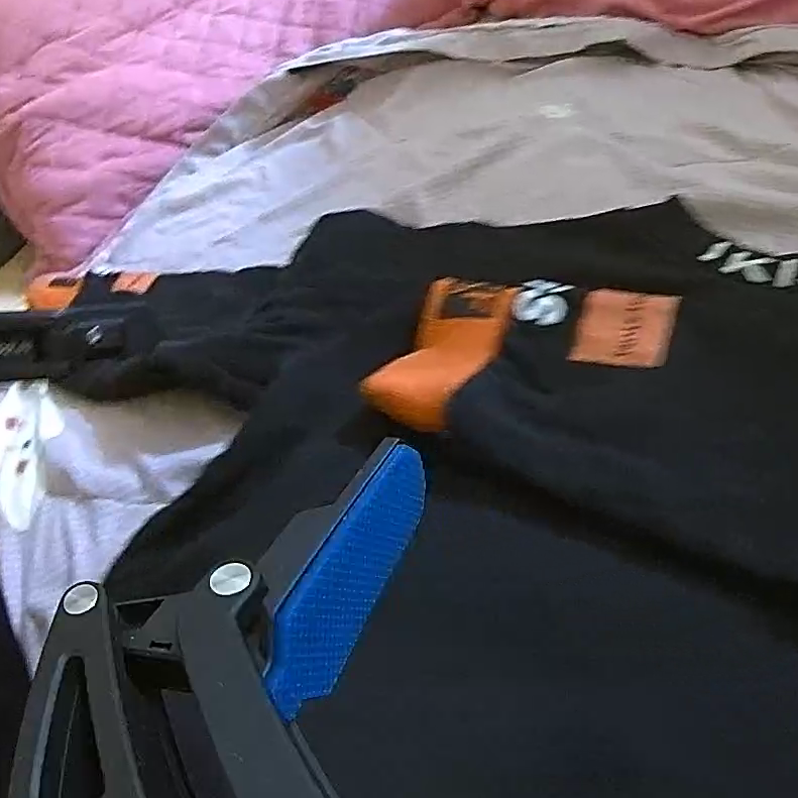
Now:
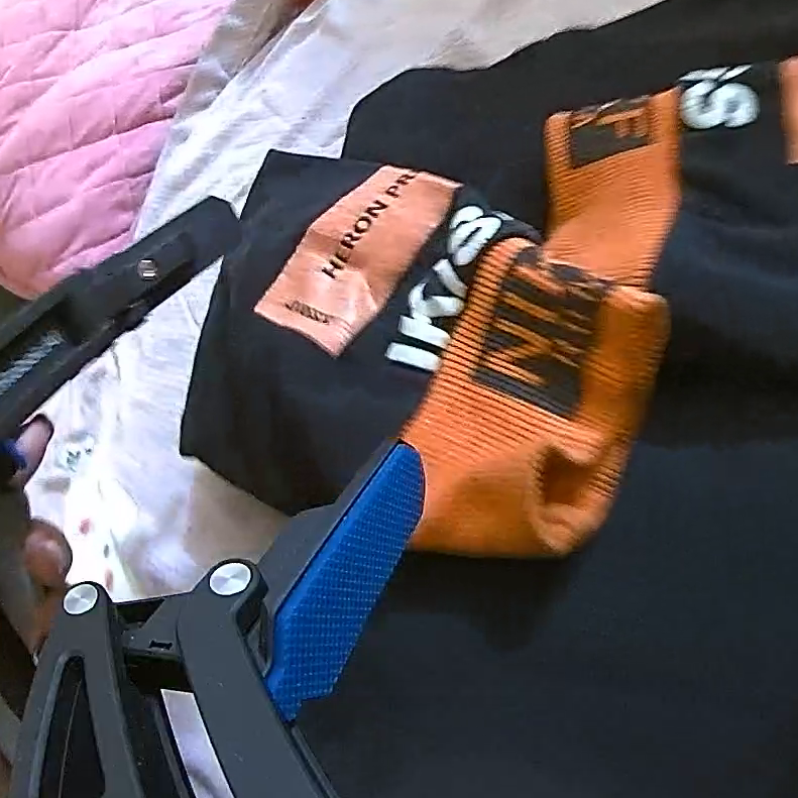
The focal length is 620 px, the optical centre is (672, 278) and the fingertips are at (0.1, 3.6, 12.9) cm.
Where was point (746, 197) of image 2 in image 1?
[531, 370]
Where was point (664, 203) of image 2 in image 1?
[478, 359]
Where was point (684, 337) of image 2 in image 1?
[458, 446]
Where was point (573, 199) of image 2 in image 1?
[430, 338]
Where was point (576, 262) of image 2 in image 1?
[413, 378]
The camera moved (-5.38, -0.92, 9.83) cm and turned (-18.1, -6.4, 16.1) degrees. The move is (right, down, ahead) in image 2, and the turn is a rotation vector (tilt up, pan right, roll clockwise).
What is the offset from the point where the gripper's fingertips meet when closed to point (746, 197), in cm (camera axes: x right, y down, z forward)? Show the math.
Same point in image 1: (531, 370)
Lens distortion: small
With the camera's turn undone = (531, 370) rotated by (18.1, 6.4, -16.1) degrees = (605, 200)
Parallax in x = 605 − 746 = -141 px
Pixels from centre = 605 − 672 = -67 px
Depth = (focal length × move right − pixels from centre × move ahead) ÷ parallax = (620 × (-5.38) − (-67) × 9.83) ÷ (-141) = (-3335.6 − (-658.61)) ÷ (-141) = -2676.99 ÷ (-141) = 19.0 cm
Right of the camera = (x − centre x) × depth ÷ focal length = (746 − 672) × 19.0 ÷ 620 = 2.3 cm
Down from the camera = (y − centre y) × depth ÷ focal length = (197 − 278) × 19.0 ÷ 620 = -2.5 cm
From the fingertips = (right, down, depth) − fingertips = (2.3, -2.5, 19.0) − (0.1, 3.6, 12.9) = (2.2, -6.1, 6.1) cm
Between the fingers? no
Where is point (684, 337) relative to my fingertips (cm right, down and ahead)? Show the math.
Same point in image 1: (458, 446)
Lens distortion: too large to triangulate
Estimated depth ≈ 15.3 cm
Right of the camera = (x − centre x) × depth ÷ focal length = (684 − 672) × 15.3 ÷ 620 = 0.3 cm
Down from the camera = (y − centre y) × depth ÷ focal length = (337 − 278) × 15.3 ÷ 620 = 1.5 cm
From the fingertips = (right, down, depth) − fingertips = (0.3, 1.5, 15.3) − (0.1, 3.6, 12.9) = (0.2, -2.1, 2.4) cm
Between the fingers? no
